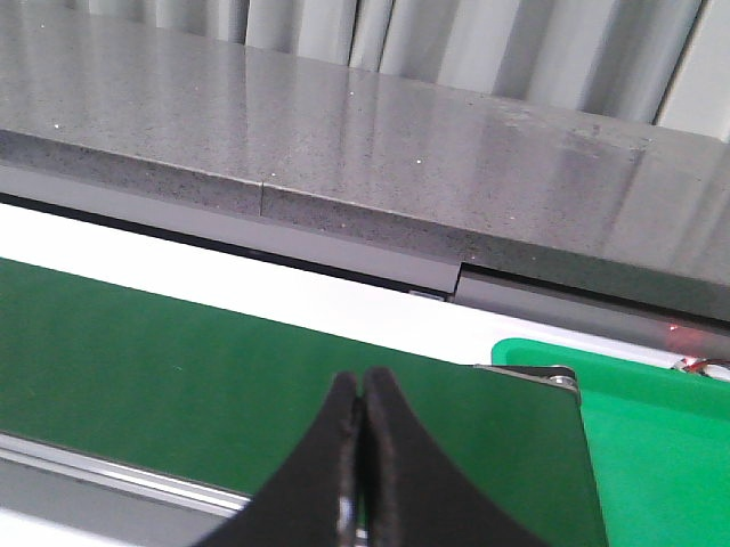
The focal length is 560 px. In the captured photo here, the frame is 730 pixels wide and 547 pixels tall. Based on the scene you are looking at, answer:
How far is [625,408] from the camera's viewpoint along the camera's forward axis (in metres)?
0.48

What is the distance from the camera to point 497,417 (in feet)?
1.21

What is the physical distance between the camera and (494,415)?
0.37 m

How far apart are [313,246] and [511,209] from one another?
8.36 inches

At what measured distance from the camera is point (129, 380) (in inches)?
13.83

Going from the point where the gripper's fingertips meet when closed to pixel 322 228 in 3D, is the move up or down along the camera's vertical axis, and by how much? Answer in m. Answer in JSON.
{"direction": "up", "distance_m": 0.066}

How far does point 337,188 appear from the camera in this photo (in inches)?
22.42

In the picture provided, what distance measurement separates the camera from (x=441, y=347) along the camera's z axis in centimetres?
51.7

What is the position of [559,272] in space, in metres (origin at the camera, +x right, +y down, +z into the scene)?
(0.183, 0.011, 0.541)

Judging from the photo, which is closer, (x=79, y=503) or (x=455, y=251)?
(x=79, y=503)

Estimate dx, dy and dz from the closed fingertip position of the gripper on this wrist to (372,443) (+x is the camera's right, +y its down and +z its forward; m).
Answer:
(0.000, -0.003, -0.030)

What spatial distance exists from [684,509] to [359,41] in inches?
31.61

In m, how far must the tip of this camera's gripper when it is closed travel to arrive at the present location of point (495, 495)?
0.24

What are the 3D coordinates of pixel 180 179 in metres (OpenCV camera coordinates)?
(-0.190, -0.083, 0.565)

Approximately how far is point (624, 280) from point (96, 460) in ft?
1.51

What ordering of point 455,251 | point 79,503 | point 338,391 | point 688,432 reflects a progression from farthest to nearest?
point 455,251
point 688,432
point 79,503
point 338,391

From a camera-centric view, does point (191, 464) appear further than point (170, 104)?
No

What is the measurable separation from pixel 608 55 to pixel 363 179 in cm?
56.5

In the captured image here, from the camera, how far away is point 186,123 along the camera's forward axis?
0.65m

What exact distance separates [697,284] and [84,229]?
616 millimetres

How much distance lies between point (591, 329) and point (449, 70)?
54.1 cm

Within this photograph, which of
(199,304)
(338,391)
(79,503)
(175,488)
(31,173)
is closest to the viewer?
(338,391)

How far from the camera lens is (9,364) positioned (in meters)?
0.35

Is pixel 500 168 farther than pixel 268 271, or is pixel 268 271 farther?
pixel 500 168

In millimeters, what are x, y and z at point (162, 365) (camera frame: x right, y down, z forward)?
(-135, 67, 366)

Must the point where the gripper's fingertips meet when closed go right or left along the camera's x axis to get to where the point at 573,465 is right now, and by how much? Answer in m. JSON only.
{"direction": "right", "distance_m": 0.124}

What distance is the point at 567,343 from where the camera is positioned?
1.799 feet
